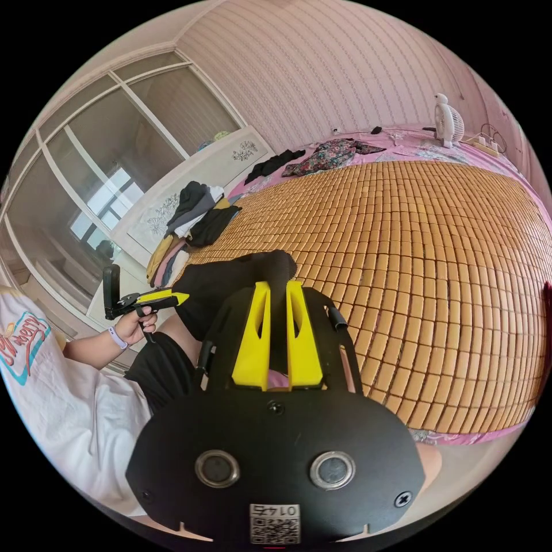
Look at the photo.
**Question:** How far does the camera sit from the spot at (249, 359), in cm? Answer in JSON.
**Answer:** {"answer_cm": 6.5}

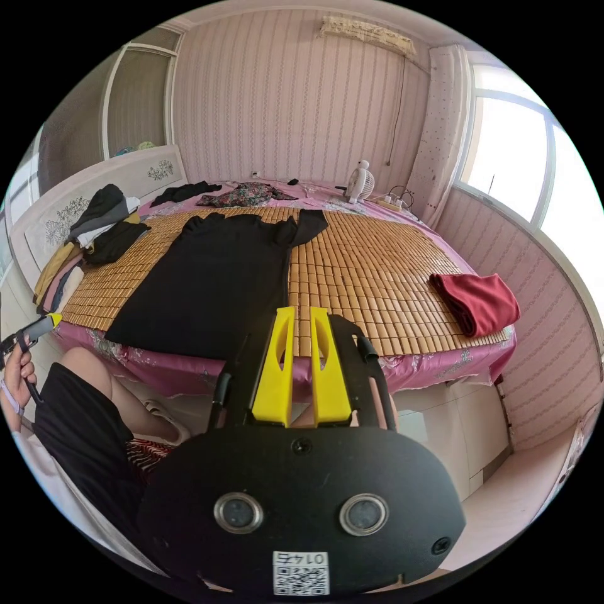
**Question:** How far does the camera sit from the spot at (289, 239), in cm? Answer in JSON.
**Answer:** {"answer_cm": 57.9}

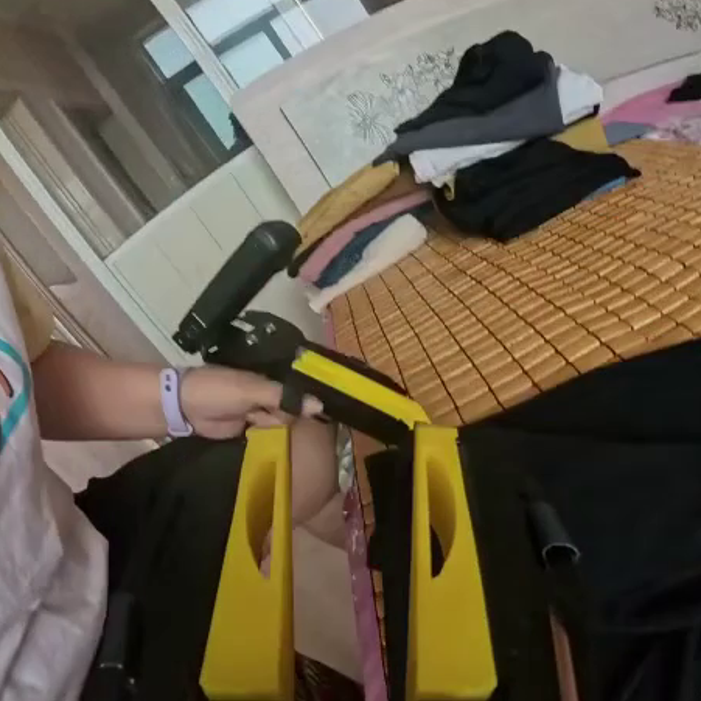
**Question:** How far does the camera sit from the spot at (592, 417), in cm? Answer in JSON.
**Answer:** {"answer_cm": 30.8}

